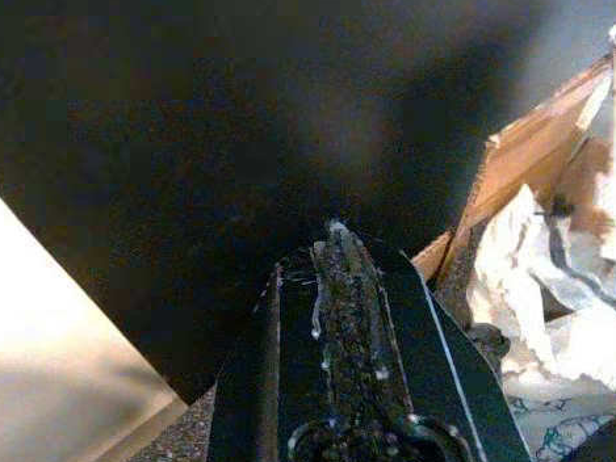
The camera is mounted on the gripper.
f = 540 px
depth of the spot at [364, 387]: 7 centimeters
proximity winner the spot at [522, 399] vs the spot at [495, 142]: The spot at [495, 142]
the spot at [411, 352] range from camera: 7 centimeters
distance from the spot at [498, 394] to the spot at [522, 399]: 40 centimeters
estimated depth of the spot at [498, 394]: 7 centimeters
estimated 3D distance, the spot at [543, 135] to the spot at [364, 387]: 29 centimeters
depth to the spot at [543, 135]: 31 centimeters
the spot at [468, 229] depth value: 35 centimeters
